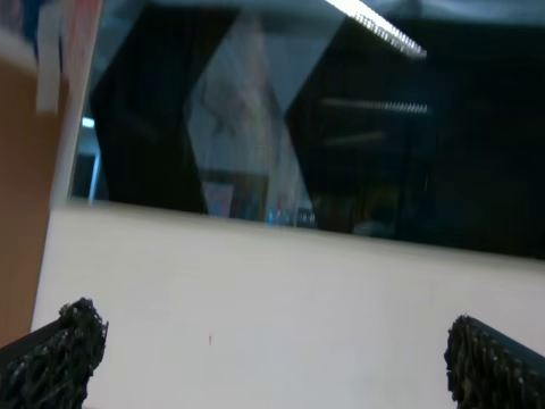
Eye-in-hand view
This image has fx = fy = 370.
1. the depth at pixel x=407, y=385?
59.6 centimeters.
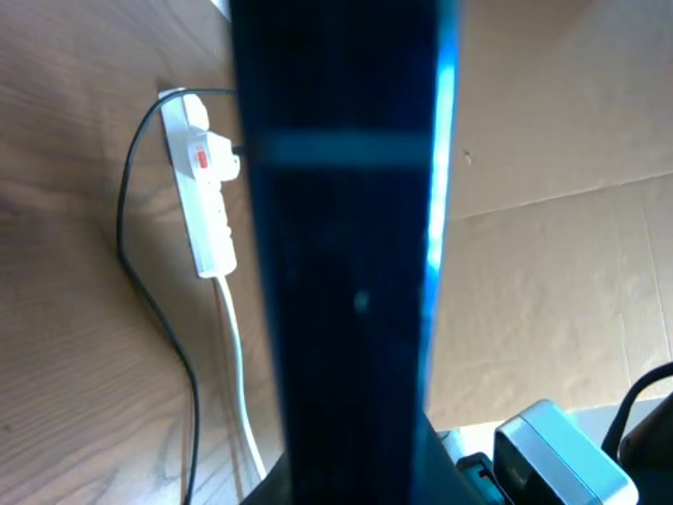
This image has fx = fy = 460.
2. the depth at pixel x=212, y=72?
67.5 centimeters.
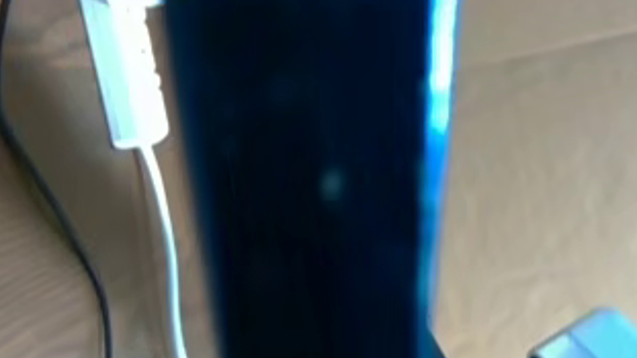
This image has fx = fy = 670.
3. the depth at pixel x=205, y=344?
59.8 centimeters.
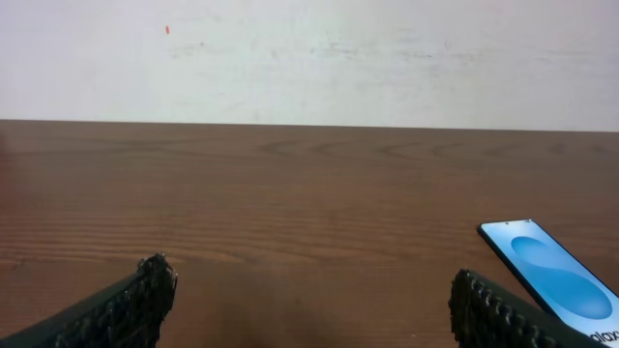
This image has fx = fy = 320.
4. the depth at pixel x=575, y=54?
57.8 centimeters.
